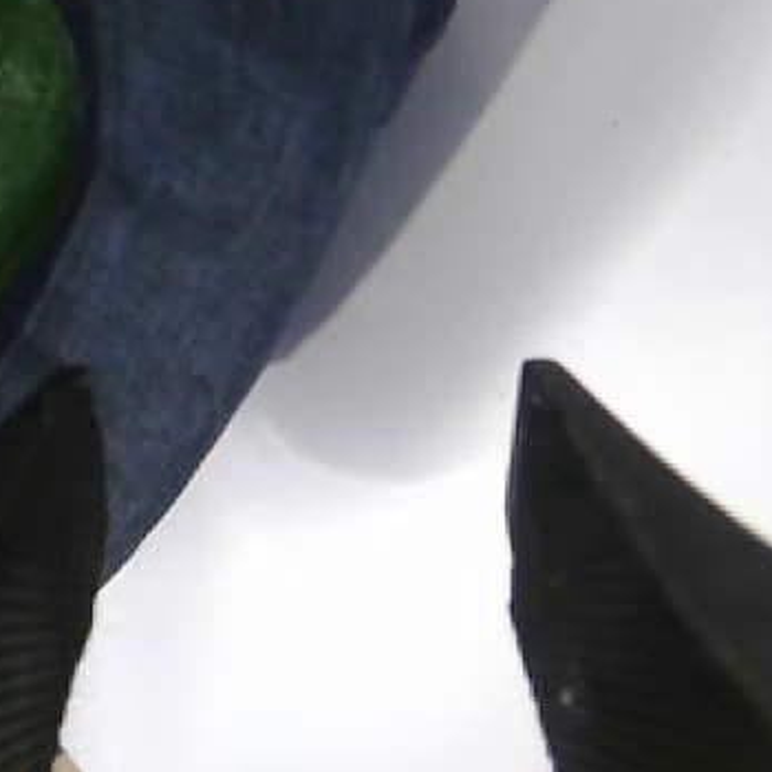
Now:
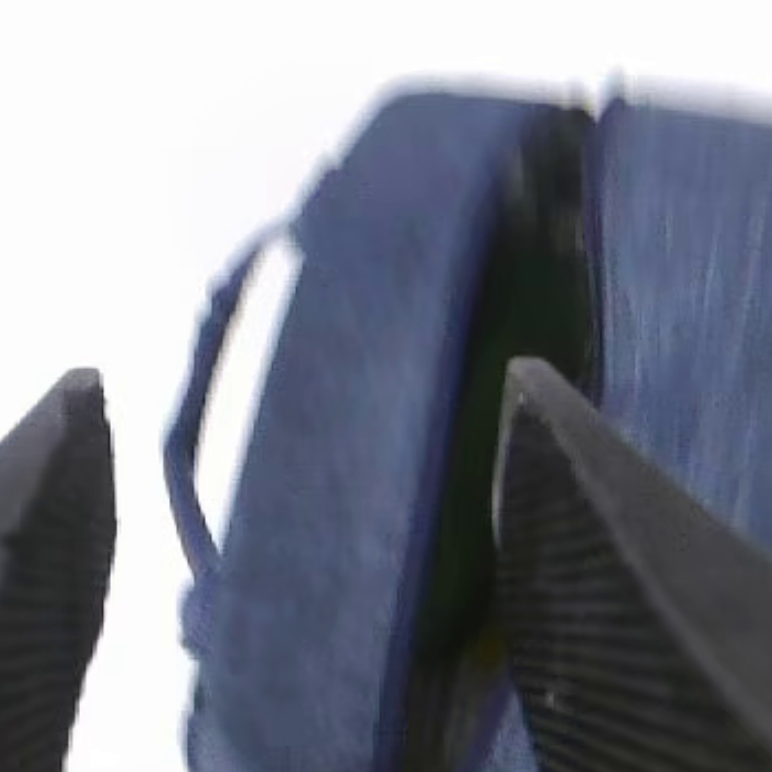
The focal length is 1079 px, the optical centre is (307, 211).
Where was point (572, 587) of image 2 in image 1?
on the gripper
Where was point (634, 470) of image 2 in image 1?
on the gripper
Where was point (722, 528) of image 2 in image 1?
on the gripper
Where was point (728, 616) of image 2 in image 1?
on the gripper
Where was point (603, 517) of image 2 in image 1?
on the gripper
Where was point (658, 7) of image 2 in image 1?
out of view
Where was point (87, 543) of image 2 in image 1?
on the gripper
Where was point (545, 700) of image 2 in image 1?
on the gripper
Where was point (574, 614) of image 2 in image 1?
on the gripper
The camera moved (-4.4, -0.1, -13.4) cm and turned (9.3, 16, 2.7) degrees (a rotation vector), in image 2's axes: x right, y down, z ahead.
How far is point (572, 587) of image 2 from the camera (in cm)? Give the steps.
In image 1: it moves with the camera, so can't triangulate
Depth ≈ 9.1 cm
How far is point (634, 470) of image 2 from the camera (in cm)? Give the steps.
In image 1: it moves with the camera, so can't triangulate
Depth ≈ 9.3 cm
